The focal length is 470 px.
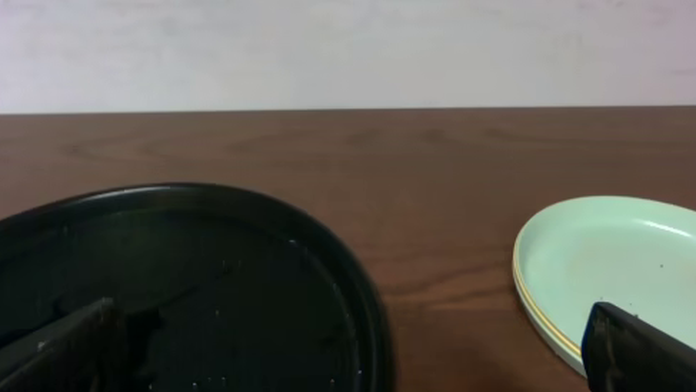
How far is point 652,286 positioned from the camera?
0.330 meters

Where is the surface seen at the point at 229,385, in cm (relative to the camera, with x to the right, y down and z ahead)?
(-7.1, 11.2, 28.1)

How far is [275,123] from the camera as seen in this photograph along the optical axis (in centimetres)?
61.5

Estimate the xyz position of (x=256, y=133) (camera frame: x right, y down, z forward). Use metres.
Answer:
(-0.116, -0.080, 0.588)

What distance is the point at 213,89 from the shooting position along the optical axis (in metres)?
0.618

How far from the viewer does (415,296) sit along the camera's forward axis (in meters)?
0.341

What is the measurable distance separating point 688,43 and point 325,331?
0.623m

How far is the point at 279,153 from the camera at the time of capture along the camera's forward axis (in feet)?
1.770

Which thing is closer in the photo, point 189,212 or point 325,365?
point 325,365

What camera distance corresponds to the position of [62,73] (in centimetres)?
60.3

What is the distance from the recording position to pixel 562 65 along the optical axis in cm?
61.5

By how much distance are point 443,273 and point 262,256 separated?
0.144m

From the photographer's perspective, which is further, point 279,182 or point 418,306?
point 279,182

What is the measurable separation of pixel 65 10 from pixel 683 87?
0.828 m

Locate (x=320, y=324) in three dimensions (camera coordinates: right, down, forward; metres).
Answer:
(-0.018, 0.086, 0.317)

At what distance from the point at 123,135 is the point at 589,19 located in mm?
614

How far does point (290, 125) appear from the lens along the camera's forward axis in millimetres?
609

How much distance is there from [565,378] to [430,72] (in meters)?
0.434

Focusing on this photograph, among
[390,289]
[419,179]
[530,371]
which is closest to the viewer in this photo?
[530,371]

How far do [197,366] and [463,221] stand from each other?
0.246m

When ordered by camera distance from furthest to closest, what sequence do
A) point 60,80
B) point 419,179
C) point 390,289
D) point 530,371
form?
point 60,80
point 419,179
point 390,289
point 530,371

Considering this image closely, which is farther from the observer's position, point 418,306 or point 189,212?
point 189,212

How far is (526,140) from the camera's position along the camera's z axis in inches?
21.68
